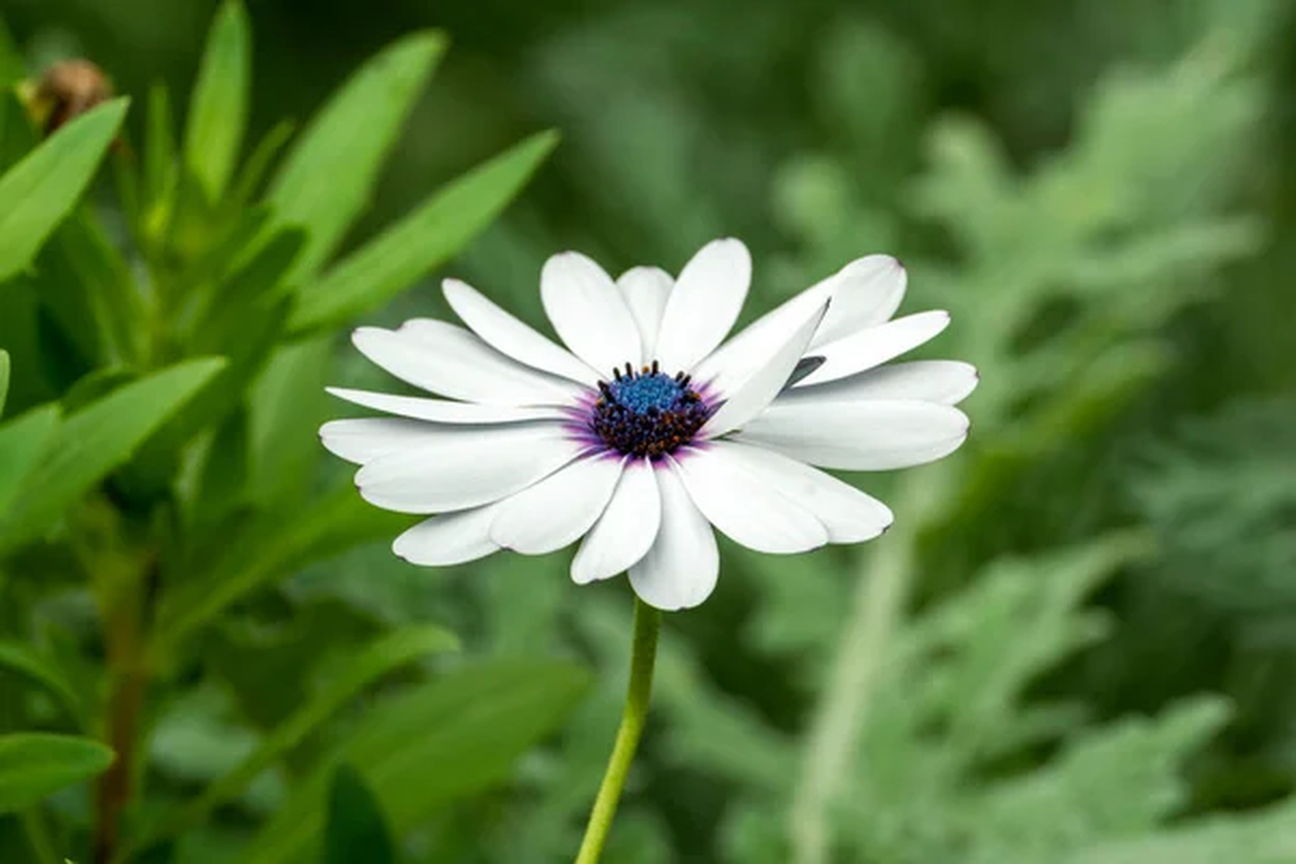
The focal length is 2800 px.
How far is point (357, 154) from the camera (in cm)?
36.5
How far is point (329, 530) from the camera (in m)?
0.34
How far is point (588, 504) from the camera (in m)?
0.27
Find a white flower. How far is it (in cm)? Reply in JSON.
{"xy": [653, 422], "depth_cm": 27.8}
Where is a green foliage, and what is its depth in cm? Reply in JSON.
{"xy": [413, 240], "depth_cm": 34.7}
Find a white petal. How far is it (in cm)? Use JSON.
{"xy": [446, 409], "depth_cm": 27.7}
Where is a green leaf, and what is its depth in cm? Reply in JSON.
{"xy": [320, 711], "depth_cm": 34.6}
